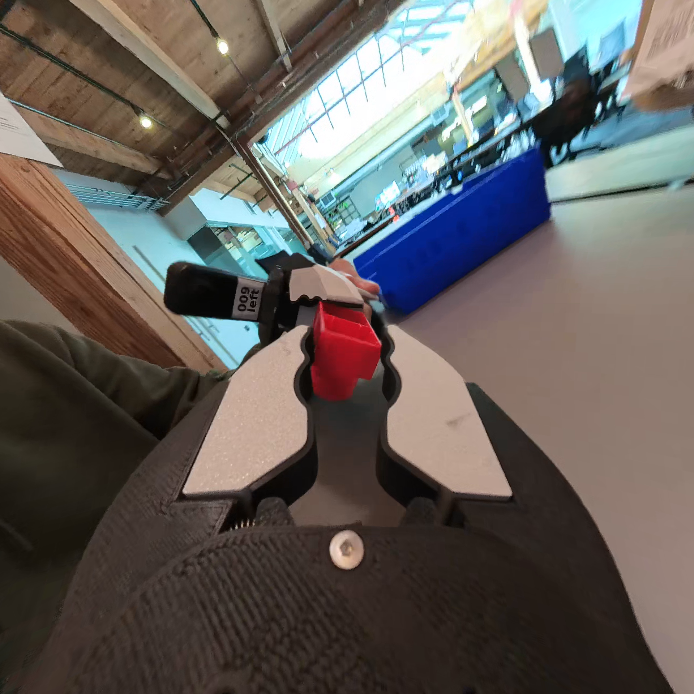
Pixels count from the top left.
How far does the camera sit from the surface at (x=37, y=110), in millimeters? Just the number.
2860

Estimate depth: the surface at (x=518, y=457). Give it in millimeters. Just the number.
70

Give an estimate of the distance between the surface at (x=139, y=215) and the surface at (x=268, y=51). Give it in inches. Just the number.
117.3

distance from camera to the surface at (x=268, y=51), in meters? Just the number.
4.000

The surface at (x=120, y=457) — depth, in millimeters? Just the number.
343

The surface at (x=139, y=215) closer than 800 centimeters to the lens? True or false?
true

